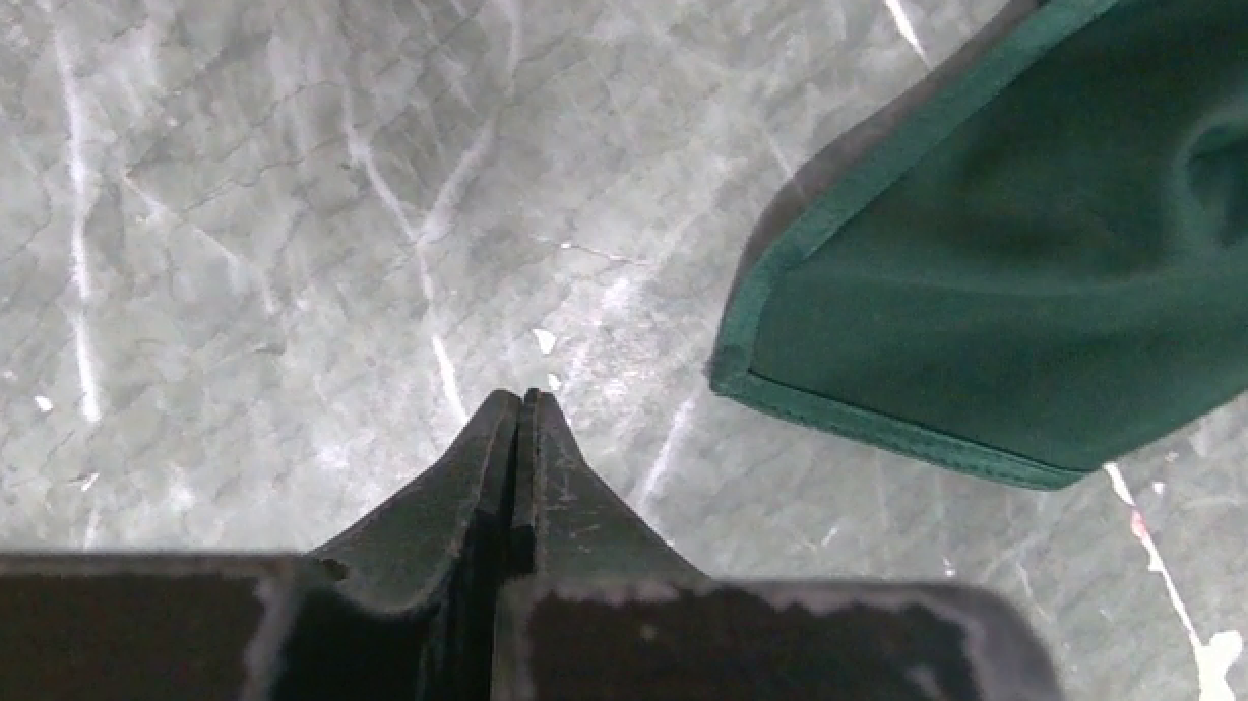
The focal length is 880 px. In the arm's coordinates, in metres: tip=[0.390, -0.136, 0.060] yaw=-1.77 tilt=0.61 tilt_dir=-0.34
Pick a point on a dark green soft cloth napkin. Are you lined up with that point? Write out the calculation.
Dark green soft cloth napkin: pixel (1127, 224)
Where the gripper would land if lowered straight down: (512, 319)
Error right in the picture ≈ 0.130 m
Error up in the picture ≈ 0.024 m
Picture right, in the arm's axes = (cos(yaw), sin(yaw)) = (cos(-1.77), sin(-1.77)) = (-0.198, -0.980)
Picture up, in the arm's axes = (-sin(yaw), cos(yaw)) = (0.980, -0.198)
Move = error right × picture right + error up × picture up = 0.130 × (-0.198, -0.980) + 0.024 × (0.980, -0.198) = (-0.002, -0.132) m
Goal = tip + move = (0.390, -0.136) + (-0.002, -0.132) = (0.388, -0.268) m
Distance to move = √((-0.002)² + (-0.132)²) = 0.132 m
Lined up (within 0.02 m)? 0.132 ≥ 0.02, so no
